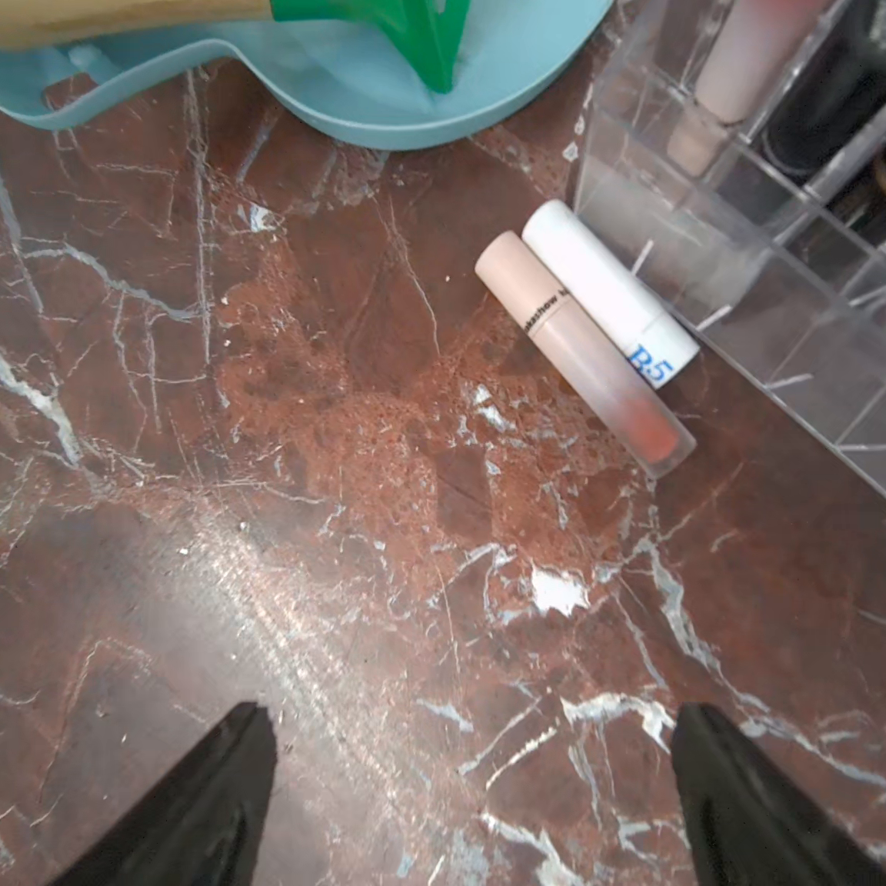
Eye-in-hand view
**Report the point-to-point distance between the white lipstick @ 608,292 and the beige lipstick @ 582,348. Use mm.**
about 19 millimetres

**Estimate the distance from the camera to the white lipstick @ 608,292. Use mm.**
about 170 millimetres

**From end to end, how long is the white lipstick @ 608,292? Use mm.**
about 68 millimetres

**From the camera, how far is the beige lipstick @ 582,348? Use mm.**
about 169 millimetres

